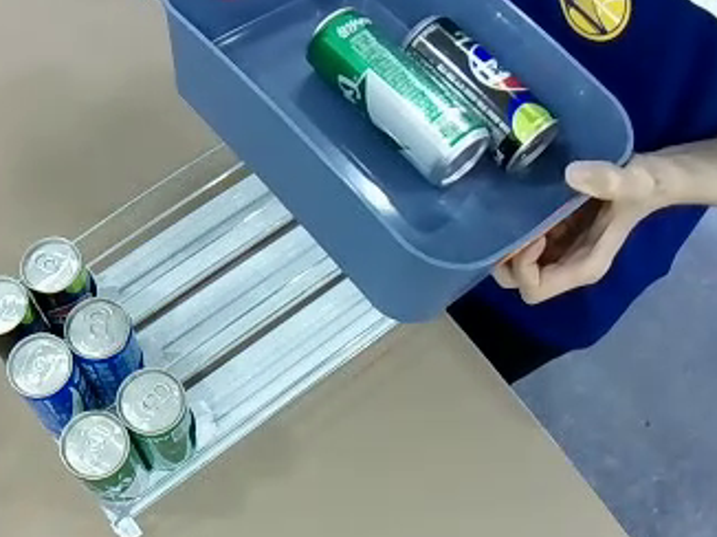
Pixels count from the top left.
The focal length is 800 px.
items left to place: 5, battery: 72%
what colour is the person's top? It's dark blue.
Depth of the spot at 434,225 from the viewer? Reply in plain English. It's 20.7 inches away.
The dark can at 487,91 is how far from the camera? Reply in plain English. Roughly 20.4 inches.
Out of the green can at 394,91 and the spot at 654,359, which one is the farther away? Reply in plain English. The spot at 654,359 is the farther one.
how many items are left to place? There are 5 items left to place.
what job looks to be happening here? restocking drinks on a rack
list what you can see drink cans, a plastic bin, a clear rack, a table, a person's hand
